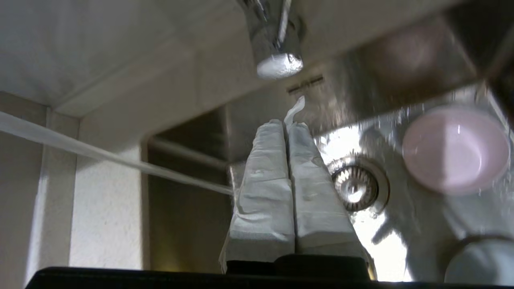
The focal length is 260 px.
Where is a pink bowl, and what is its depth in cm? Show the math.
Pixel: (455, 149)
Endpoints: (451, 105), (460, 195)
Size in pixels = √((460 - 451)² + (195 - 105)²) = 90 px
Physical size ≈ 13.9 cm
Distance from the camera = focal length · physical size / size in pixels = 260 · 13.9 / 90 = 40.2 cm
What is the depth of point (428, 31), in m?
0.289
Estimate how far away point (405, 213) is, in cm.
40.0
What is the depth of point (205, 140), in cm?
43.0
